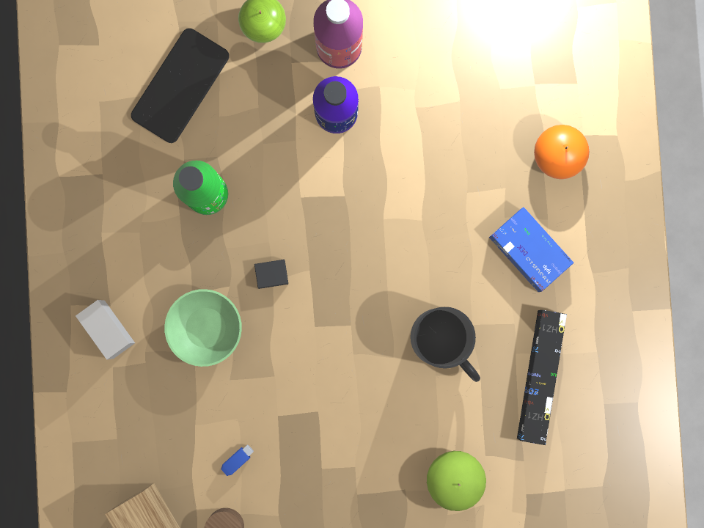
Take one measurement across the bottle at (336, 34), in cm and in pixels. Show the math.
Actual size: about 6.3 cm
Edges: (314, 34), (362, 34)
Apparent size = 362 - 314 = 48 px
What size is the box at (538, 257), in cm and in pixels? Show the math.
Actual size: about 10.5 cm
Edges: (506, 221), (556, 278)
Apparent size = sqrt((556 - 506)^2 + (278 - 221)^2) = 76 px
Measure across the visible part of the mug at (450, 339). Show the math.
Actual size: about 8.7 cm
Edges: (440, 368), (461, 312)
Apparent size = sqrt((461 - 440)^2 + (368 - 312)^2) = 60 px
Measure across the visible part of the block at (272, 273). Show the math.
Actual size: about 4.3 cm
Edges: (256, 276), (286, 271)
Apparent size = sqrt((286 - 256)^2 + (276 - 271)^2) = 30 px
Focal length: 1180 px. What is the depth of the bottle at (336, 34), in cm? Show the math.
Distance = focal length * actual size / apparent size = 1180 * 6.3 / 48 = 154.9 cm
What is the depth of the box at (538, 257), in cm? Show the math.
Distance = focal length * actual size / apparent size = 1180 * 10.5 / 76 = 163.0 cm
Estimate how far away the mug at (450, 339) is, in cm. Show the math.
Distance = focal length * actual size / apparent size = 1180 * 8.7 / 60 = 171.1 cm
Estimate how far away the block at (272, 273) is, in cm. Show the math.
Distance = focal length * actual size / apparent size = 1180 * 4.3 / 30 = 169.1 cm
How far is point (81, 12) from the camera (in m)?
1.697
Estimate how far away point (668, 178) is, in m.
2.382
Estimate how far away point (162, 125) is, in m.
1.680
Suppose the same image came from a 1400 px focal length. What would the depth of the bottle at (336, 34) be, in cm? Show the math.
Distance = focal length * actual size / apparent size = 1400 * 6.3 / 48 = 183.8 cm
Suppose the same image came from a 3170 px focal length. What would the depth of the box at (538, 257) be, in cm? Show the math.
Distance = focal length * actual size / apparent size = 3170 * 10.5 / 76 = 438.0 cm
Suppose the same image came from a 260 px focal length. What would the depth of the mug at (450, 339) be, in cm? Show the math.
Distance = focal length * actual size / apparent size = 260 * 8.7 / 60 = 37.7 cm
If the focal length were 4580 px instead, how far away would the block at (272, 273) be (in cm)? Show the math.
Distance = focal length * actual size / apparent size = 4580 * 4.3 / 30 = 656.5 cm
